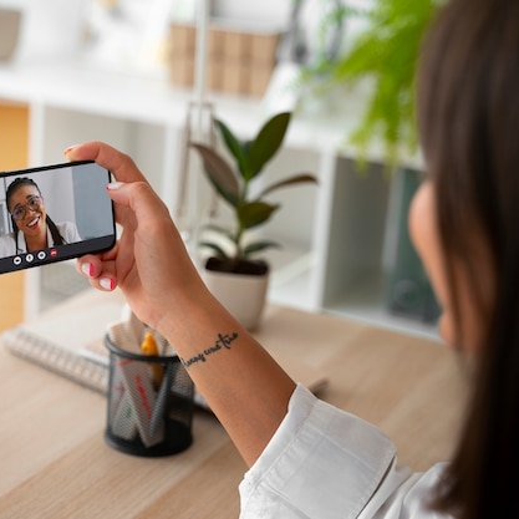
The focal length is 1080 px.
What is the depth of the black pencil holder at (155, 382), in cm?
126.3
